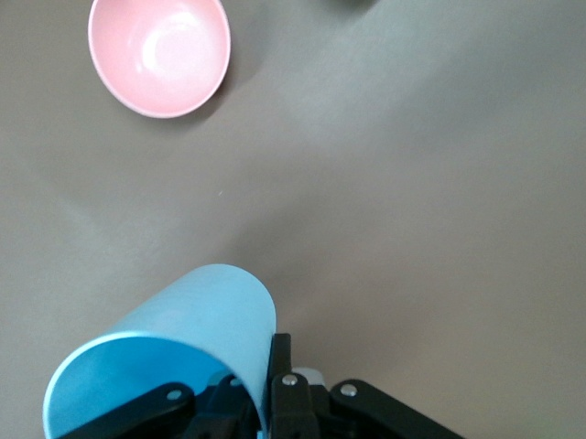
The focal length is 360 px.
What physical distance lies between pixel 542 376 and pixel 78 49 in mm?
682

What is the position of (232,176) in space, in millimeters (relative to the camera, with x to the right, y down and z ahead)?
(-73, -52, 409)

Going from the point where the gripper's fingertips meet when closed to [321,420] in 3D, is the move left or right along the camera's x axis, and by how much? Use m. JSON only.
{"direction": "right", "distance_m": 0.019}

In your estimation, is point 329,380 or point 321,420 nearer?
point 321,420

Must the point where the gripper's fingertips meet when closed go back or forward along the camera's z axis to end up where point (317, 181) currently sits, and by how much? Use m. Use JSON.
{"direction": "forward", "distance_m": 0.244}

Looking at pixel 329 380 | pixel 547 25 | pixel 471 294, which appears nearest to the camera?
pixel 547 25

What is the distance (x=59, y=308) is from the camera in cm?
46.0

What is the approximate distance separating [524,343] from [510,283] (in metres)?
0.087

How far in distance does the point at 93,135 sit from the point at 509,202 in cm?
48.3

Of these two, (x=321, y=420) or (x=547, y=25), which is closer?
(x=321, y=420)

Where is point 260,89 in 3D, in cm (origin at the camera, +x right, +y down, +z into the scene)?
(-3.8, -14.4, 38.5)

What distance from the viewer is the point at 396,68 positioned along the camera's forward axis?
375mm

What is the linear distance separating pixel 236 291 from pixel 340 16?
331mm

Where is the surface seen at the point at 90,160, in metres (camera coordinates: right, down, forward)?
(-0.240, -0.071, 0.411)

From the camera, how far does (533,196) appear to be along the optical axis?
400 millimetres

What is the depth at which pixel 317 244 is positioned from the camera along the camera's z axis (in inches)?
16.74

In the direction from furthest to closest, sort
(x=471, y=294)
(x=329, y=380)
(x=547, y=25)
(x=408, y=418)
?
(x=329, y=380) → (x=471, y=294) → (x=547, y=25) → (x=408, y=418)

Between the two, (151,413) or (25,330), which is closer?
(151,413)

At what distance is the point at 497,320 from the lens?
43.8 centimetres

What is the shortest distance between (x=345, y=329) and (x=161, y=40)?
39.4cm

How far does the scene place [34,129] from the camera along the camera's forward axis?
404 millimetres

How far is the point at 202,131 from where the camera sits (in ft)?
1.307

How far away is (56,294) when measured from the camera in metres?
0.455

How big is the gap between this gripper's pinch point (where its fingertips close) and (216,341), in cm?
5.7

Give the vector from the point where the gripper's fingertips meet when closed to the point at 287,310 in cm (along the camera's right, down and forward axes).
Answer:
(0.0, 5.3, 28.3)

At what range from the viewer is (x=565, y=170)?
0.392 m

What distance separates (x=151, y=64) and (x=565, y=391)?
641mm
